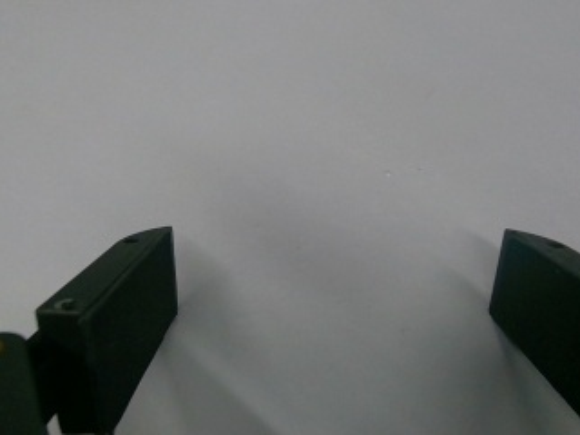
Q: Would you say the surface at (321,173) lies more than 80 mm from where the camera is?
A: yes
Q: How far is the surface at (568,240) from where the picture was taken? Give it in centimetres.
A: 11.7 cm
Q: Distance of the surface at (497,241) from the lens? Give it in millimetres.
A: 118 mm
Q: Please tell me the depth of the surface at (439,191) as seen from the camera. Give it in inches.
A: 4.9 in
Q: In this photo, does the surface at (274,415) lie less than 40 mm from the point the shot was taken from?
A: no
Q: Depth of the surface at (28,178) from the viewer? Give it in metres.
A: 0.125 m
